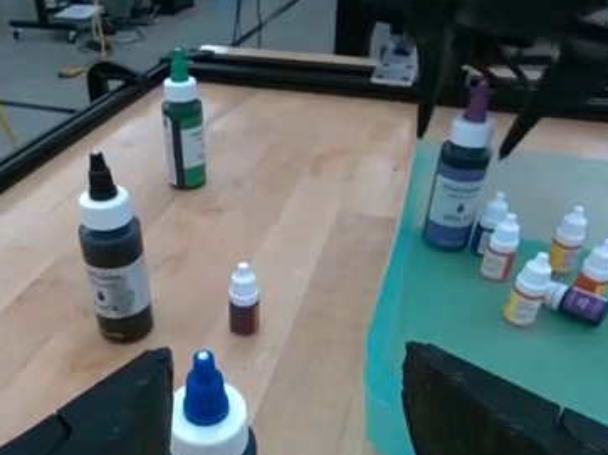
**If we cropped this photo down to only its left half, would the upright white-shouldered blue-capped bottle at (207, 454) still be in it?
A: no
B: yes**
B: yes

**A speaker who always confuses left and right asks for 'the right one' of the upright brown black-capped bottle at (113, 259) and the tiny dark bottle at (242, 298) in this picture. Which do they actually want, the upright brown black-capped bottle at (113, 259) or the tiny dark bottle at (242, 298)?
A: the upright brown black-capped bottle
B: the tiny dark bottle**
A: the upright brown black-capped bottle

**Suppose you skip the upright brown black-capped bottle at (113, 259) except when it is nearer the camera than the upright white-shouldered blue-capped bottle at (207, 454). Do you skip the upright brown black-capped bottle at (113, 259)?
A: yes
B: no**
A: yes

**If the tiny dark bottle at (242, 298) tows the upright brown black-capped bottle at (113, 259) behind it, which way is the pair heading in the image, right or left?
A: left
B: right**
B: right

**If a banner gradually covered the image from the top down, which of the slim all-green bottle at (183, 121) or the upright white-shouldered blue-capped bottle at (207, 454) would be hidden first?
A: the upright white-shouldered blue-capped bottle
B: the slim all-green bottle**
B: the slim all-green bottle

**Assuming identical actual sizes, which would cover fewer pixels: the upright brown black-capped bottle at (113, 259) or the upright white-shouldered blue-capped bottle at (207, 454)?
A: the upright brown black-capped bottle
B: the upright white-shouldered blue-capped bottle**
A: the upright brown black-capped bottle

